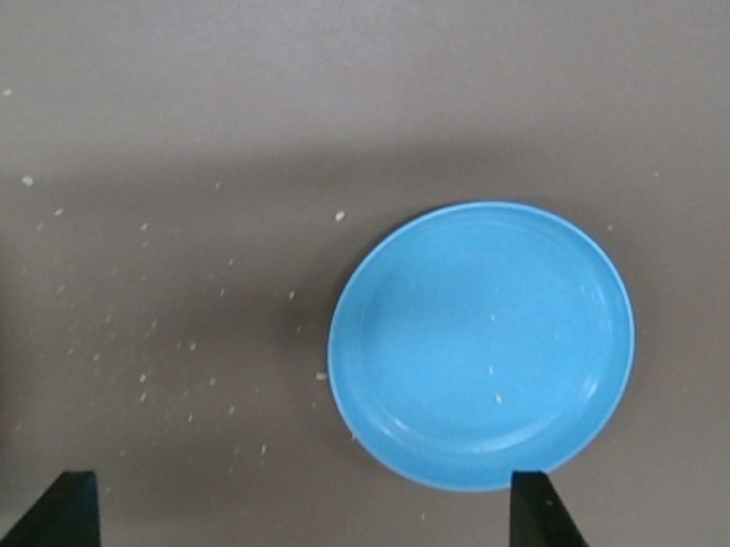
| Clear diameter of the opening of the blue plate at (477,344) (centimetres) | 19 cm |
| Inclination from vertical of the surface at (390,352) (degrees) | 86 deg |
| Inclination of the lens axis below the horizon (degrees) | 73 deg |
